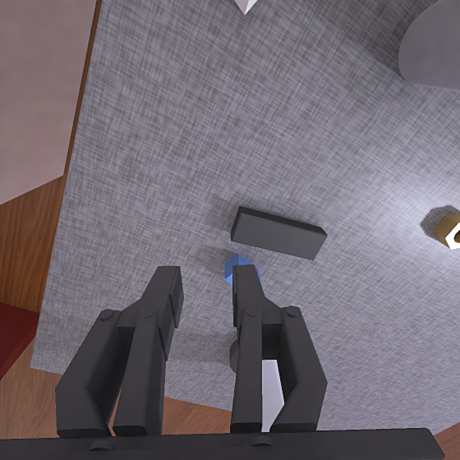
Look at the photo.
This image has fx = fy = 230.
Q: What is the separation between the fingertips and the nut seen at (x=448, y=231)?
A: 26.8 centimetres
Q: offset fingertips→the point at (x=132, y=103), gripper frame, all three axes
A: 6.4 centimetres to the left, 8.1 centimetres up, 12.2 centimetres forward
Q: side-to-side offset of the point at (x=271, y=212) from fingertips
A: 5.7 centimetres to the right
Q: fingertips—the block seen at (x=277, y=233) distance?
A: 12.5 centimetres
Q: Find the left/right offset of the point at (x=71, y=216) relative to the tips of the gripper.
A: 14.3 centimetres to the left
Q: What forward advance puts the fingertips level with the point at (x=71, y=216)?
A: 12.0 centimetres
